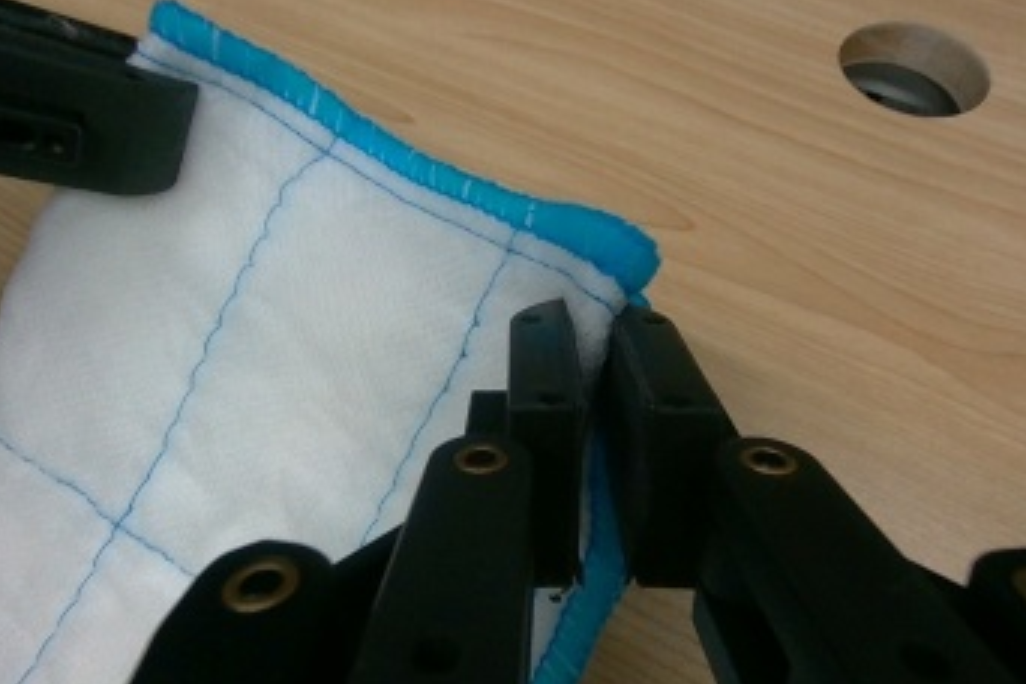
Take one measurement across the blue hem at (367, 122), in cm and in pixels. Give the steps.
Actual size ≈ 8.9 cm
Edges: (155, 12), (655, 272)
Apparent size = √((655 - 155)² + (272 - 12)²) = 564 px
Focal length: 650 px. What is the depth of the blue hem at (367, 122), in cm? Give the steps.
Distance = focal length · actual size / apparent size = 650 · 8.9 / 564 = 10.3 cm
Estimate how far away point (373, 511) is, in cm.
10.8
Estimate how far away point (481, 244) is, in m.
0.099
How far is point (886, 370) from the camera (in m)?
0.168
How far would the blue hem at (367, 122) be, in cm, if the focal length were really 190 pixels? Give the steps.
Distance = focal length · actual size / apparent size = 190 · 8.9 / 564 = 3.0 cm
